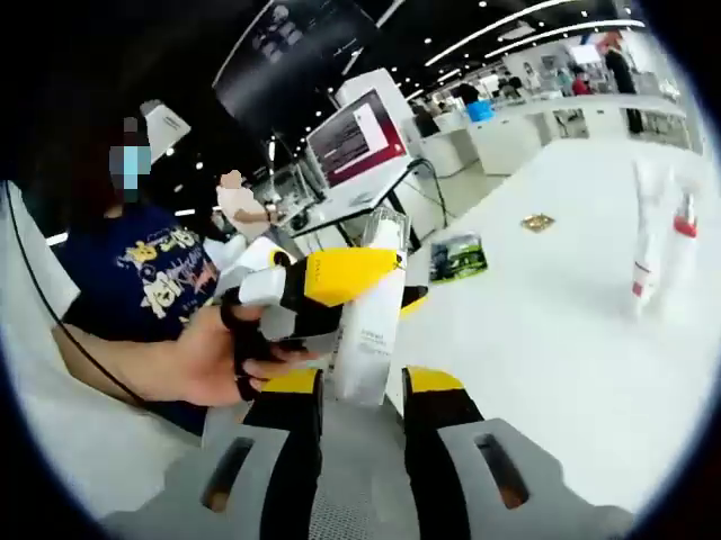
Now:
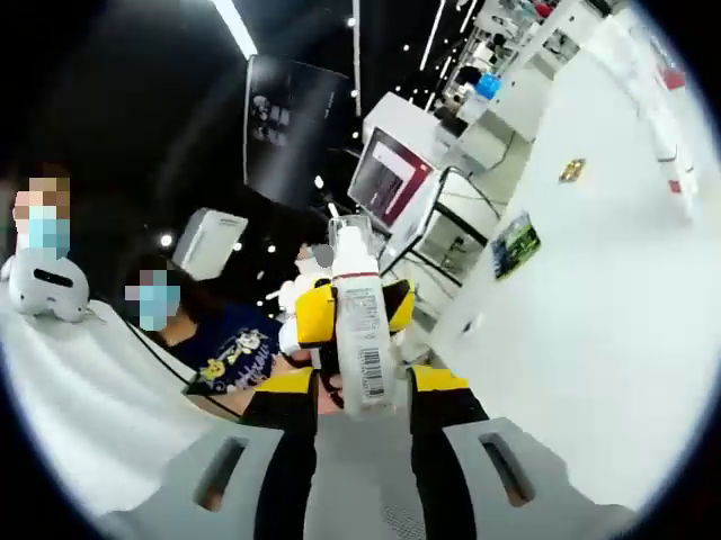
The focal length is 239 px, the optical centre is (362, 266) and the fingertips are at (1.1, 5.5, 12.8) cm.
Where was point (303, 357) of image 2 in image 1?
[255, 313]
